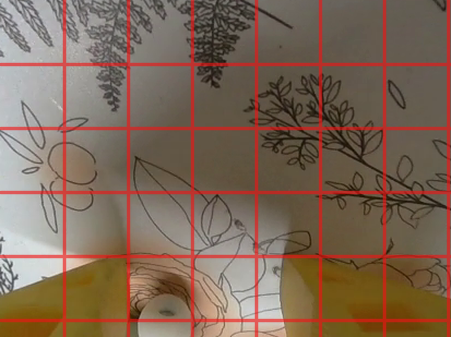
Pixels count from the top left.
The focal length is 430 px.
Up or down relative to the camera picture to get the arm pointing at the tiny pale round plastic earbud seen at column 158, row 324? Down.
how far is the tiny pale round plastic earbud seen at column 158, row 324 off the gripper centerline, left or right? 1.1 centimetres to the left.
